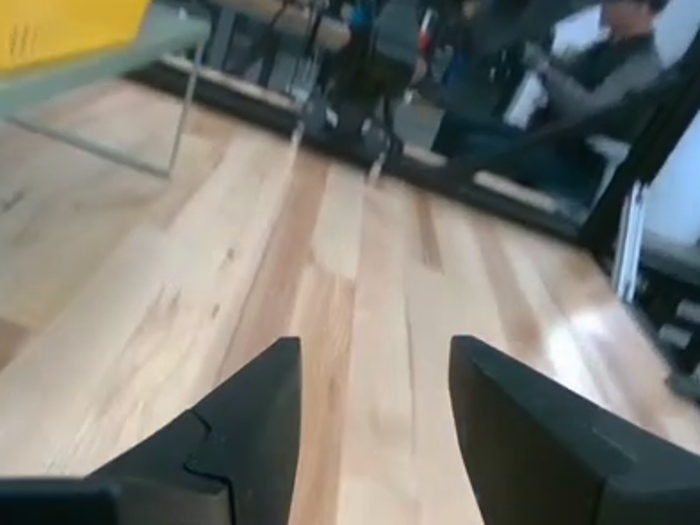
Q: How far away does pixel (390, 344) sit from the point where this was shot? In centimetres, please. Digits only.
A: 42.5
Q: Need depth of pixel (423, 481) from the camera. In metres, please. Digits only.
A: 0.320
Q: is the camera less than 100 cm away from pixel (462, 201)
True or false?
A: True.
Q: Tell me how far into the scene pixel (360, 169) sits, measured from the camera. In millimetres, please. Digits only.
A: 738
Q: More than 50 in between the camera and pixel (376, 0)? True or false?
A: False.
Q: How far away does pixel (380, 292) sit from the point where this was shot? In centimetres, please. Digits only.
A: 48.5
